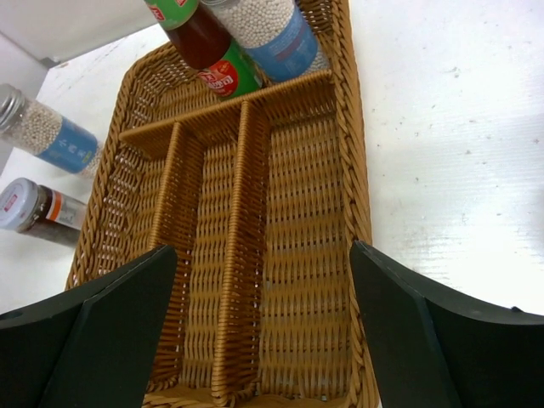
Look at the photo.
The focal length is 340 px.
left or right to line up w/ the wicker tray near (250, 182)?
Left
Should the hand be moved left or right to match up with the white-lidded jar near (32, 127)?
Left
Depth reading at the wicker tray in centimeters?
Around 30 cm
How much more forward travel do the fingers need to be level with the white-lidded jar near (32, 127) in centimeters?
Around 23 cm
